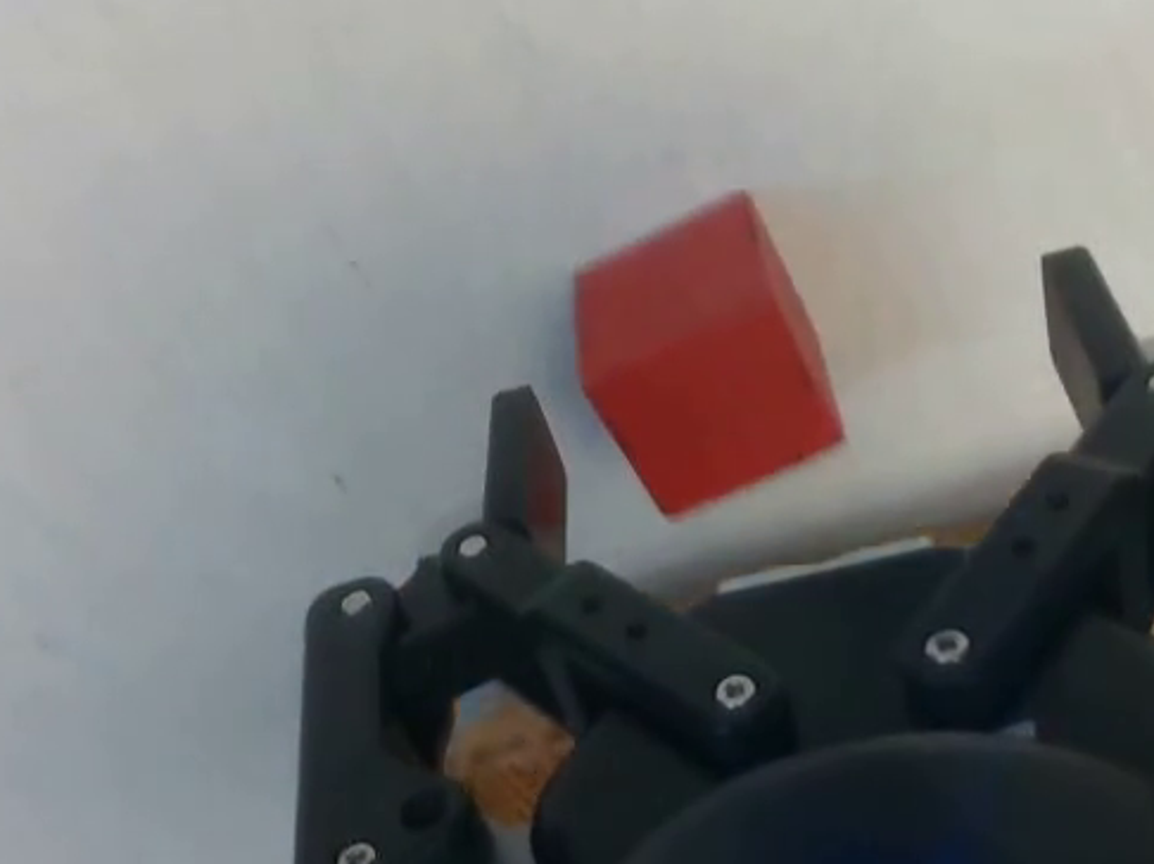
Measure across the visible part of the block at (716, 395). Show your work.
Real span ≈ 6.7 cm
Endpoints: (642, 240), (756, 480)
Span in the image = √((756 - 642)² + (480 - 240)²) = 266 px
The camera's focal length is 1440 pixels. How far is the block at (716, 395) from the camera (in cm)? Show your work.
Depth = focal length · real span / span in the image = 1440 · 6.7 / 266 = 36.3 cm
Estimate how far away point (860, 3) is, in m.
0.33
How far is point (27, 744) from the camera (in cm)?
47.6
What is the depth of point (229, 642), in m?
0.45
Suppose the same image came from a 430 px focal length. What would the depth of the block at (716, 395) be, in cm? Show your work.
Depth = focal length · real span / span in the image = 430 · 6.7 / 266 = 10.8 cm
